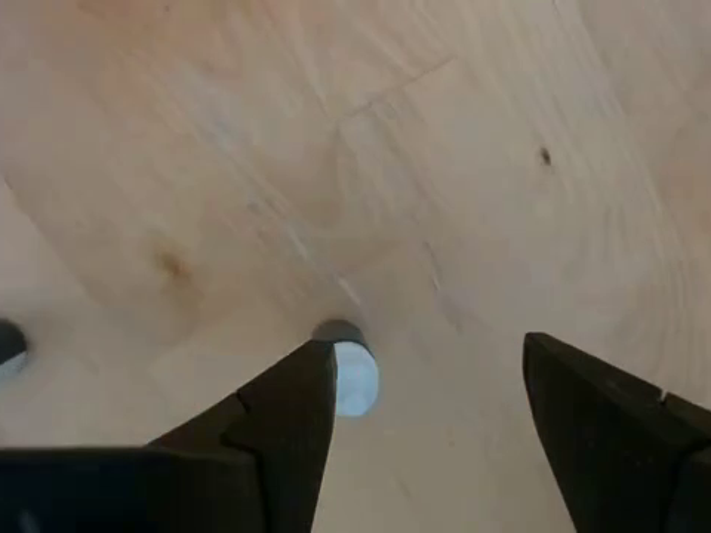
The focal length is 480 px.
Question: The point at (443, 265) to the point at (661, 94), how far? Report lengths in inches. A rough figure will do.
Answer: 4

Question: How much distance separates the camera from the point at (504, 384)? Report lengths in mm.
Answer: 183

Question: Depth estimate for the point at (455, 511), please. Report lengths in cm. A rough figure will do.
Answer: 19

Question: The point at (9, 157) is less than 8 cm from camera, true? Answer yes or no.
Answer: no

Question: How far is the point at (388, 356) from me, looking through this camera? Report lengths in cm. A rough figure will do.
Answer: 18

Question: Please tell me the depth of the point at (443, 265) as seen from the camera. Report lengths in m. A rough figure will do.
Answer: 0.17

